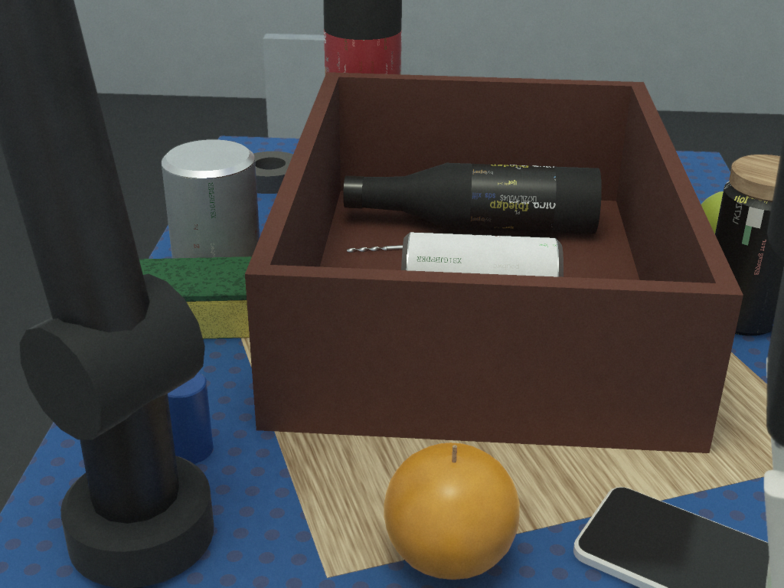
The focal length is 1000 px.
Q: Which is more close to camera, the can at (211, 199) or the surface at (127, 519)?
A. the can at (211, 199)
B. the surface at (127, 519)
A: B
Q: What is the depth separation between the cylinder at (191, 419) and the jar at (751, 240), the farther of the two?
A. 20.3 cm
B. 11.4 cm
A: B
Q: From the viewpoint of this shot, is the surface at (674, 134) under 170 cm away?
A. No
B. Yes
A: A
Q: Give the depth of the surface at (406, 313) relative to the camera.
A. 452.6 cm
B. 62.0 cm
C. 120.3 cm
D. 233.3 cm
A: B
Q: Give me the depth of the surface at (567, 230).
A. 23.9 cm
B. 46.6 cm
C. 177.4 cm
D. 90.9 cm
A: D
